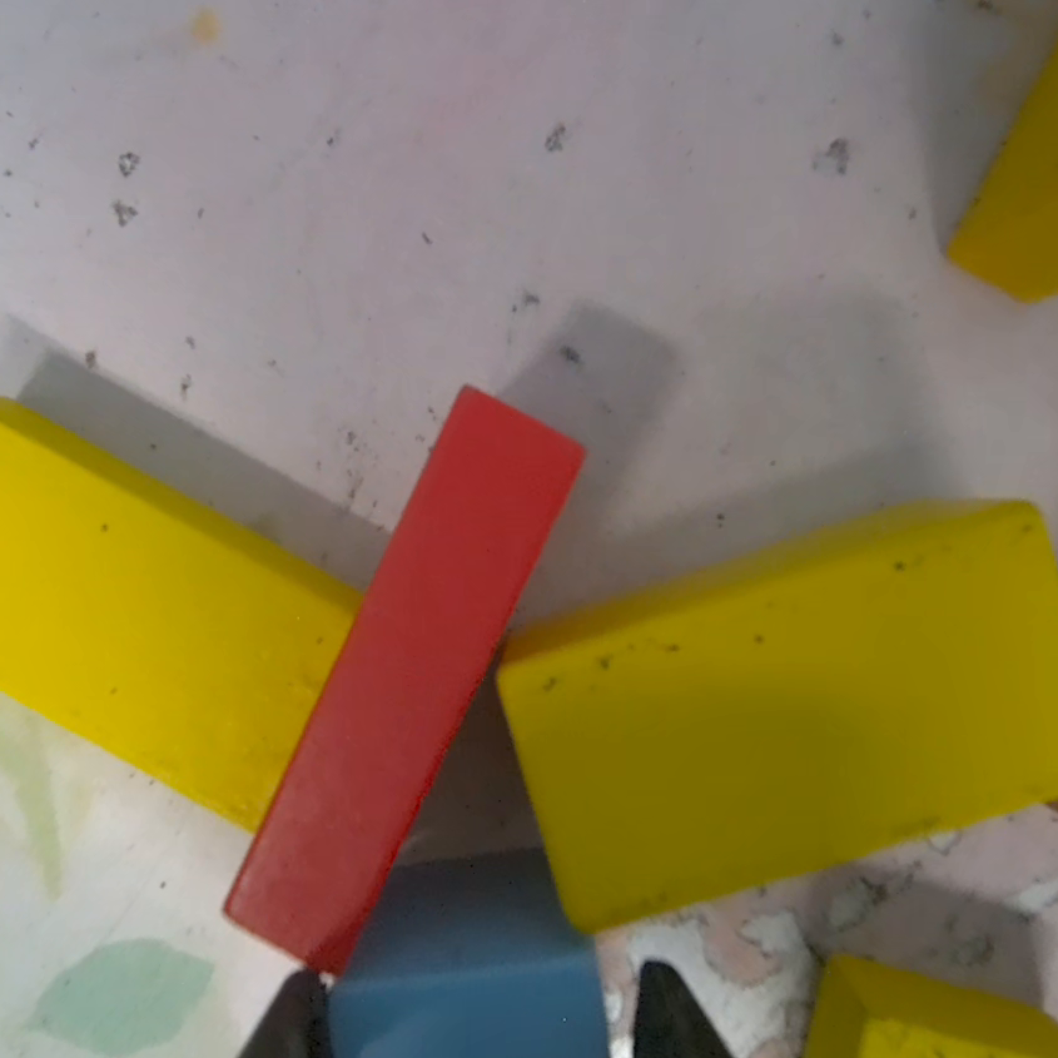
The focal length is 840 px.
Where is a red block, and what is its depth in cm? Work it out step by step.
Location: (410, 669)
Edges: (341, 655), (466, 712)
Size in the image = √((466 − 341)² + (712 − 655)²) = 137 px
Actual size ≈ 1.5 cm
Depth = focal length × actual size ÷ size in the image = 840 × 1.5 ÷ 137 = 9.2 cm
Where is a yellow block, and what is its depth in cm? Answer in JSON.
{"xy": [801, 710], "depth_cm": 8.9}
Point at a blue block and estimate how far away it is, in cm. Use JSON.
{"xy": [476, 1036], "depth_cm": 8.5}
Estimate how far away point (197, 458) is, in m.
0.12
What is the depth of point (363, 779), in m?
0.09
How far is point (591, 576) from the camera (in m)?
0.12
